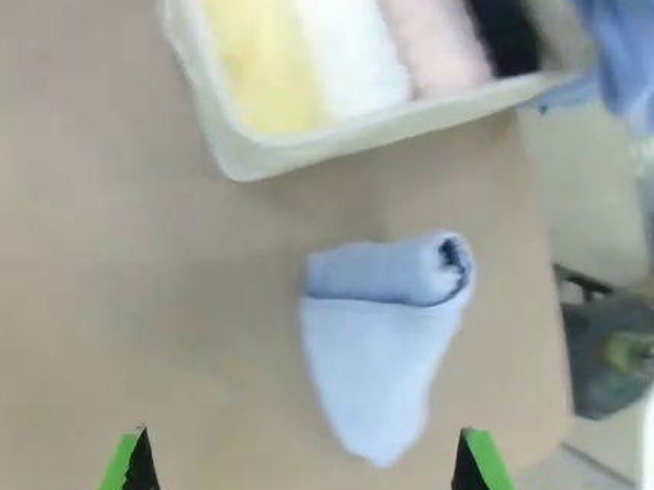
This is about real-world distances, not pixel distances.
The segment joining pixel (437, 21) and pixel (32, 155) has a length of 33.0 centimetres.
The segment joining pixel (67, 370) and pixel (199, 11) has a length of 29.8 centimetres.
The segment joining pixel (58, 108) and pixel (358, 328) has a length of 29.5 centimetres.
The camera is separated from pixel (437, 21) by 37.7 centimetres.
The range from the camera to pixel (32, 155) is 39.8 centimetres.
The estimated depth of pixel (34, 172) from the camera is 39.8 centimetres.
Pixel (58, 108) appears at a camera distance of 40.2 centimetres.
